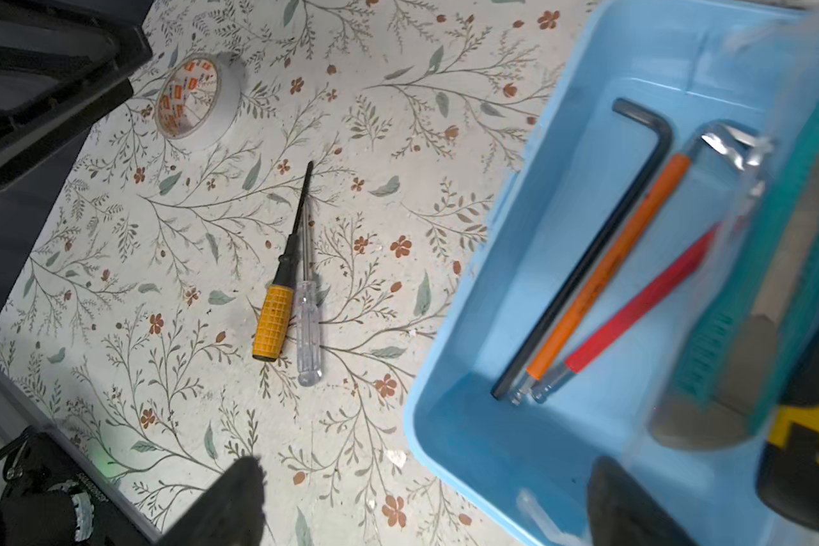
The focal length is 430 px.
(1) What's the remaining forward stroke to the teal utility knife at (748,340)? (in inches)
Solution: That'd be 2.7 in.
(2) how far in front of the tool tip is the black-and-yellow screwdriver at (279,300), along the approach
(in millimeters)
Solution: 222 mm more.
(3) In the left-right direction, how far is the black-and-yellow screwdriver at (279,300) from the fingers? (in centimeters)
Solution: Something like 11.2 cm to the left.
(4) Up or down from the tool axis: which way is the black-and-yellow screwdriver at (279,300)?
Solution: It's down.
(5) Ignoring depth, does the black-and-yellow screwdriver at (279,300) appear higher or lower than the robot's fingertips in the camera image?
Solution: The black-and-yellow screwdriver at (279,300) is higher in the camera image.
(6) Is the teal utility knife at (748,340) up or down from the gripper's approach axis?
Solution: Move the gripper down.
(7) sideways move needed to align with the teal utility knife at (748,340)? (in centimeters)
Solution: Estimate: 12.7 cm to the right.
